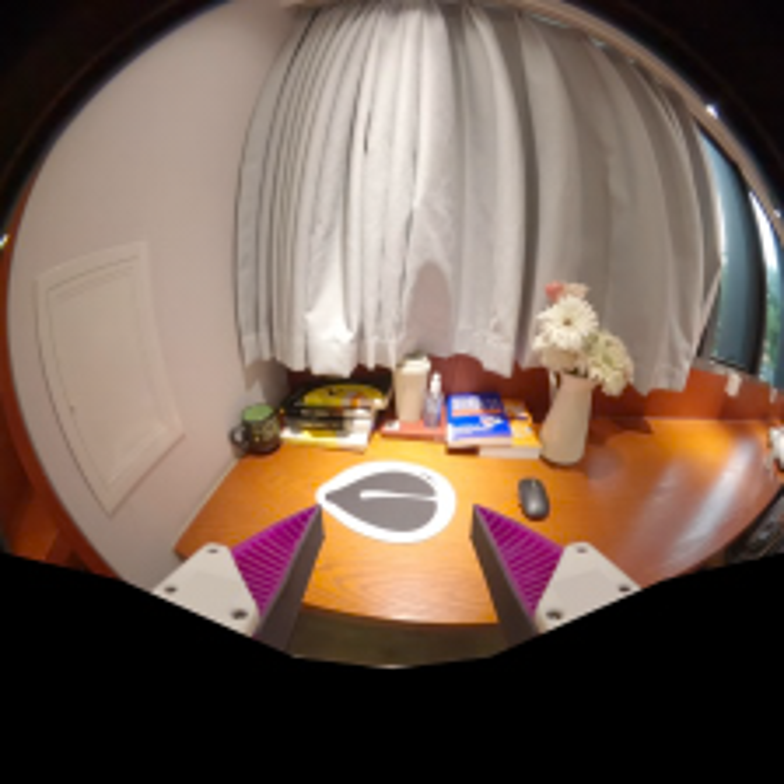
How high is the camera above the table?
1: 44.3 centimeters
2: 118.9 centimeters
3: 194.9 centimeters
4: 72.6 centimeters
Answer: 1
